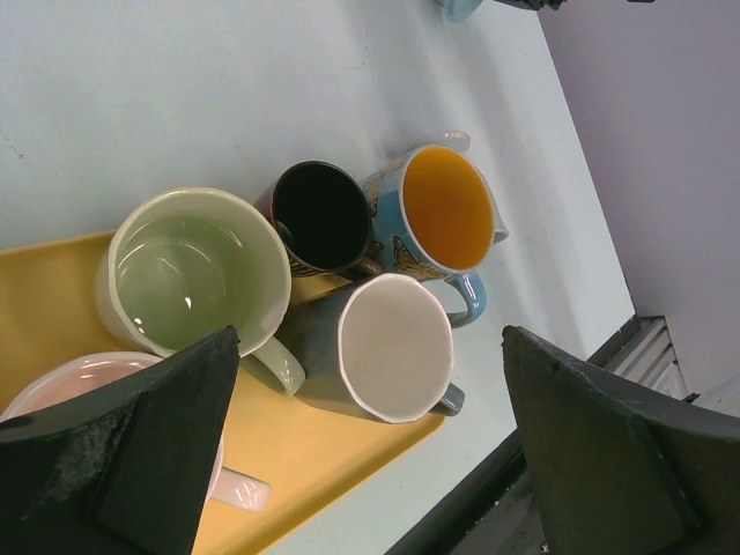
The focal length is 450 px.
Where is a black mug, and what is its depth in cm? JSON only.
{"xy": [322, 214], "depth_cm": 29.6}
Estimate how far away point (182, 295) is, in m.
0.288
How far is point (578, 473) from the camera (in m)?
0.094
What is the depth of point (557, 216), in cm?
58.4
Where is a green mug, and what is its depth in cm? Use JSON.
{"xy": [191, 272], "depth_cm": 29.1}
